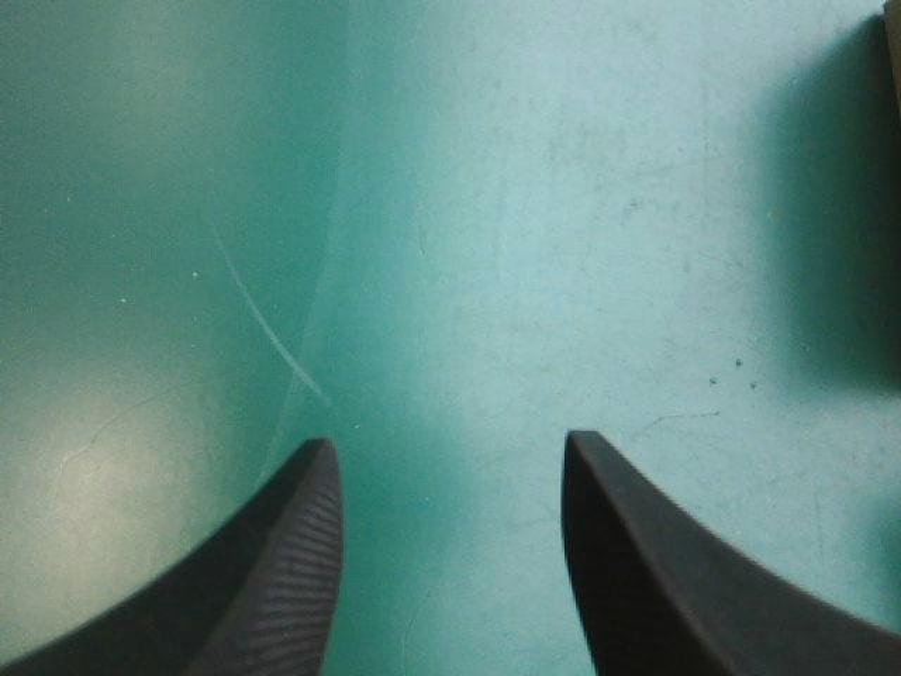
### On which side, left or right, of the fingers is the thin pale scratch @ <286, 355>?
left

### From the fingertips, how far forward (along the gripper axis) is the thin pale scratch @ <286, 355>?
150 millimeters

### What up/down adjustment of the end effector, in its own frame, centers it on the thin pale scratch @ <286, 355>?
45 millimeters down

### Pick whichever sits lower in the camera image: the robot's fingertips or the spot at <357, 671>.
the spot at <357, 671>

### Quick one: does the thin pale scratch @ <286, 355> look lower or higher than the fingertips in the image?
higher

